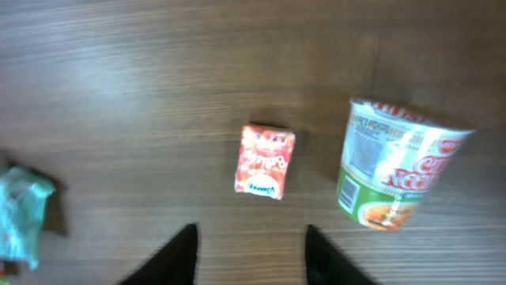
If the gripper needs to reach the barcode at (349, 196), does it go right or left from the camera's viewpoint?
Right
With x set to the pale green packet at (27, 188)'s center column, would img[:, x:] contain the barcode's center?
Yes
